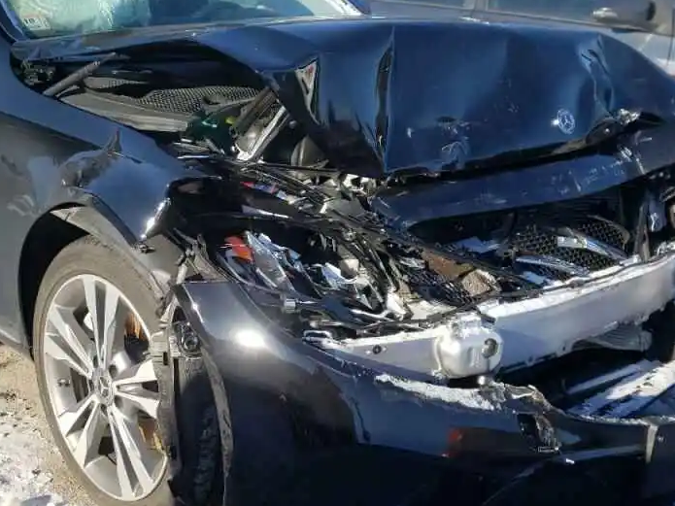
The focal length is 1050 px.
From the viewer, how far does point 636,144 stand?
311 centimetres

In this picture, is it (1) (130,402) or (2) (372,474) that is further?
(1) (130,402)

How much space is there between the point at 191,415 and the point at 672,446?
1.16 metres

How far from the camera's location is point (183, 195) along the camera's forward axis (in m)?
2.53

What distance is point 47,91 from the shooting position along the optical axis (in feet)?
10.1

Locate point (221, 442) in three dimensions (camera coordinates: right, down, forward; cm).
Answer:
(-27, 44, 244)

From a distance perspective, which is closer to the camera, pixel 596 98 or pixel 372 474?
pixel 372 474

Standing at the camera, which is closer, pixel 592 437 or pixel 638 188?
pixel 592 437

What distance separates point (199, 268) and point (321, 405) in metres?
0.46

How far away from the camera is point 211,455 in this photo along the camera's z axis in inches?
101

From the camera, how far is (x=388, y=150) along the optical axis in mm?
2627

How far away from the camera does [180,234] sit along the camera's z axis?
8.33ft

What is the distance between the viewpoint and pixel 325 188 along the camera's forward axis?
8.72 feet

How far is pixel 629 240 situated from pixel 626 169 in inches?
11.2

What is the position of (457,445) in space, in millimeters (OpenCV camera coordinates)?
(259, 417, 2322)

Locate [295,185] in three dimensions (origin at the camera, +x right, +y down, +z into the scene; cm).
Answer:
(-11, -17, 266)

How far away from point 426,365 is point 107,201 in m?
0.90

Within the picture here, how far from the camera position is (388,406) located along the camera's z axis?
232 centimetres

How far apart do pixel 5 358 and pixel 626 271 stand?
92.5 inches

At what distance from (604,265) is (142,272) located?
129cm

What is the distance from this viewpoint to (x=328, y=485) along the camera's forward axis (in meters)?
2.37
